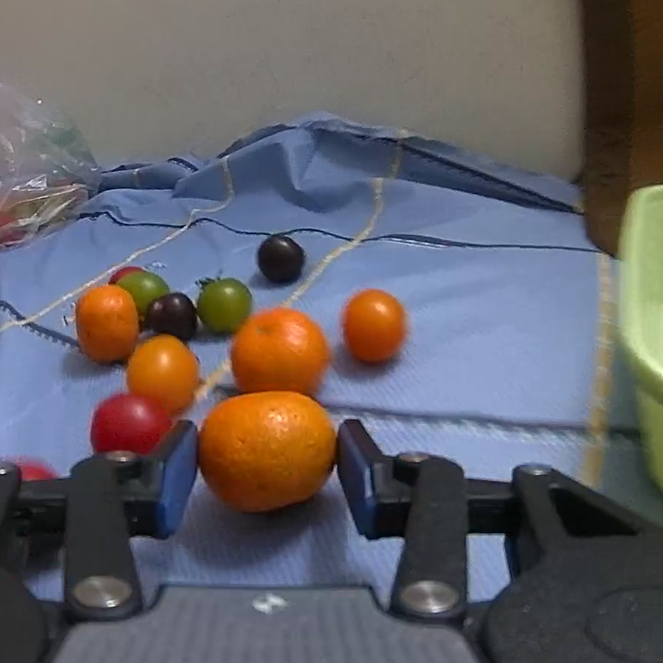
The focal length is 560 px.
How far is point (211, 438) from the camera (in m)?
0.134
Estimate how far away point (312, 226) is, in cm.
39.4
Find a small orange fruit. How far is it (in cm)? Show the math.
Position in the image: (267, 447)
Opposite edges: (266, 392), (266, 511)
Apparent size = 511 − 392 = 119 px
True size ≈ 3.0 cm
Distance = focal length × true size / apparent size = 560 × 3.0 / 119 = 14.1 cm
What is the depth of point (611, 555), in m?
0.056
